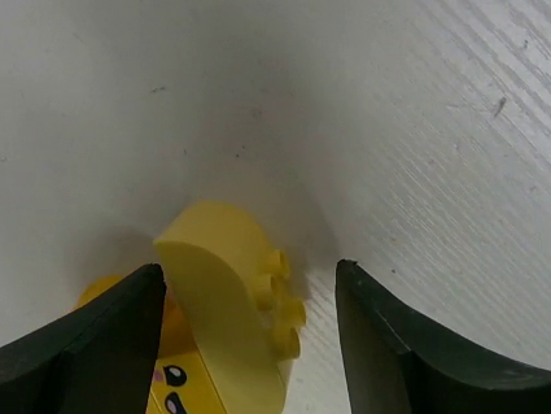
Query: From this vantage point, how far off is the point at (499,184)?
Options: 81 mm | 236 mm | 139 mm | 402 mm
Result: 139 mm
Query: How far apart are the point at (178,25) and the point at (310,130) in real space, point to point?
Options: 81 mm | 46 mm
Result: 46 mm
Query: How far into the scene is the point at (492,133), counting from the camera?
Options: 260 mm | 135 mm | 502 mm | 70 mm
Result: 135 mm
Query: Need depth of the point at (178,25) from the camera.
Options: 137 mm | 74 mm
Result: 137 mm
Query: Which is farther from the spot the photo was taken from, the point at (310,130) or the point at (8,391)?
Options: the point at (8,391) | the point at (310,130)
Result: the point at (310,130)
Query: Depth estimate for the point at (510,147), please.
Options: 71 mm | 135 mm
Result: 135 mm
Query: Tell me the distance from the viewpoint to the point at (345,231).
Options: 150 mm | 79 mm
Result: 150 mm
